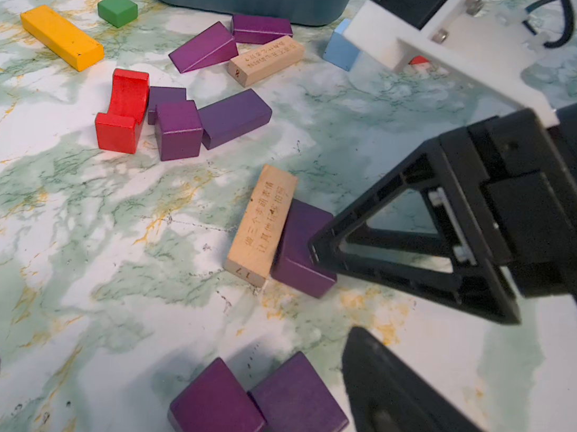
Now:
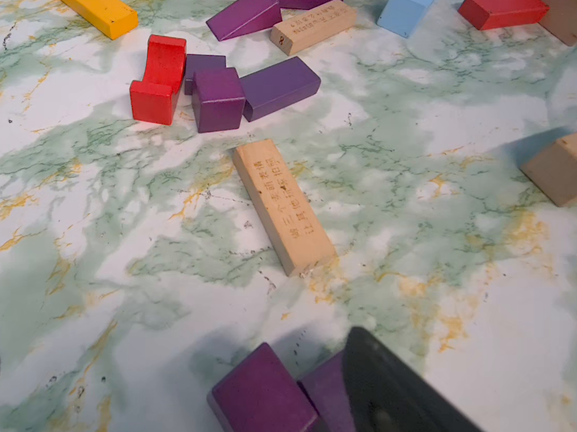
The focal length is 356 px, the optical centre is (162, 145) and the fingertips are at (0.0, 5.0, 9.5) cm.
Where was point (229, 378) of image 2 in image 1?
[186, 394]
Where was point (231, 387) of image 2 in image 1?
[188, 402]
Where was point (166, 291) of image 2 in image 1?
[129, 314]
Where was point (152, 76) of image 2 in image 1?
[116, 107]
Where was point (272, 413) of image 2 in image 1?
[225, 423]
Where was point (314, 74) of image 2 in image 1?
[266, 104]
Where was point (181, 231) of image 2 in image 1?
[144, 256]
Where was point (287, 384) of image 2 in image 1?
[239, 395]
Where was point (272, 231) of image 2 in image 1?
[229, 253]
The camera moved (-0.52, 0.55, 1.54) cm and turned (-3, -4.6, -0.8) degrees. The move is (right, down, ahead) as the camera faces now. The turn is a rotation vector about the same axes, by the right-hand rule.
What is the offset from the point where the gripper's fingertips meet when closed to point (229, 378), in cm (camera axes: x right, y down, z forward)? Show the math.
Match in image 1: (186, 394)
Lens distortion: small
With the camera's turn undone = (186, 394) rotated by (3, 4.6, 0.8) degrees = (210, 370)
Parallax in x = 210 - 229 = -19 px
Pixels from centre = 210 - 162 = 48 px
Depth = (focal length · move right - pixels from centre · move ahead) / parallax = (356 · (-0.52) - 48 · 1.54) / (-19) = (-185.12 - 73.92) / (-19) = -259.04 / (-19) = 13.6 cm
Right of the camera ≈ 2.6 cm
Down from the camera ≈ 8.4 cm
Offset = (right, down, depth) - fingertips = (2.6, 8.4, 13.6) - (0.0, 5.0, 9.5) = (2.6, 3.4, 4.1) cm
Is that point where the fingertips would close? no
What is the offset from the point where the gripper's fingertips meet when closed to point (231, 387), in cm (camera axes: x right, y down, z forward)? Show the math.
Match in image 1: (188, 402)
Lens distortion: small
With the camera's turn undone = (188, 402) rotated by (3, 4.6, 0.8) degrees = (212, 377)
Parallax in x = 212 - 231 = -19 px
Pixels from centre = 212 - 162 = 50 px
Depth = (focal length · move right - pixels from centre · move ahead) / parallax = (356 · (-0.52) - 50 · 1.54) / (-19) = (-185.12 - 77) / (-19) = -262.12 / (-19) = 13.8 cm
Right of the camera ≈ 2.7 cm
Down from the camera ≈ 8.9 cm
Offset = (right, down, depth) - fingertips = (2.7, 8.9, 13.8) - (0.0, 5.0, 9.5) = (2.7, 3.9, 4.3) cm
Is that point where the fingertips would close? no
